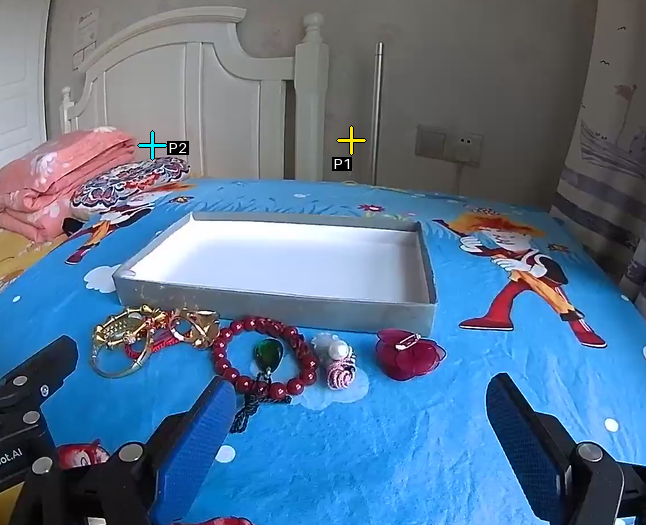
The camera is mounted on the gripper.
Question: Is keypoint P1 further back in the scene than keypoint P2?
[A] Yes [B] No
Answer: [B]

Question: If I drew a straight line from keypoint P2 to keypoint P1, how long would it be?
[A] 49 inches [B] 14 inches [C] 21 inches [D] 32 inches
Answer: [D]

